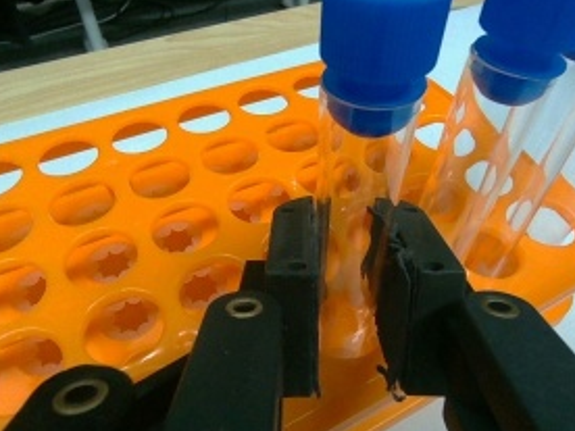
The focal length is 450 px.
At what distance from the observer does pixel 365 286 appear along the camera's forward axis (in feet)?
0.26

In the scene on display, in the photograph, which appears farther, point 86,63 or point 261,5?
point 261,5

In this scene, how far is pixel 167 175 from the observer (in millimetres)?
142

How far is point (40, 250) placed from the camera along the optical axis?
0.12m

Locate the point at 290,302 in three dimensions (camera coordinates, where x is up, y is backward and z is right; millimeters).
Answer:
(-14, -74, 1)

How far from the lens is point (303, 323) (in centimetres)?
7.6

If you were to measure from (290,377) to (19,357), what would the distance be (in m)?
0.07

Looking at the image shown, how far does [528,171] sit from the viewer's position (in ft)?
0.27

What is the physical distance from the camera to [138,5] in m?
1.78

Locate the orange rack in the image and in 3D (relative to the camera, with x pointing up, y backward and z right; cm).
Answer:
(69,275), at (-1.5, -11.5, -5.5)

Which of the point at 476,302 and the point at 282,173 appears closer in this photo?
the point at 476,302

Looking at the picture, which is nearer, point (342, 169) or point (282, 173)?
point (342, 169)

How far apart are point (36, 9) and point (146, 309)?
207.3cm

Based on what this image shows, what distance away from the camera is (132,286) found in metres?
0.11

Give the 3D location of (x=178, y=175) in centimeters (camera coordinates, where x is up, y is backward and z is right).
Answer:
(1.2, -14.2, -3.4)

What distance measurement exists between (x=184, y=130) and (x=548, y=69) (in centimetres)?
11.9

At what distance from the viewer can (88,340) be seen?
10.3 cm

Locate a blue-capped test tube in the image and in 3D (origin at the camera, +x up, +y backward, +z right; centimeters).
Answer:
(371,130), at (1.1, -5.6, 1.1)

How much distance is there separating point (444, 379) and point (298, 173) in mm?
79
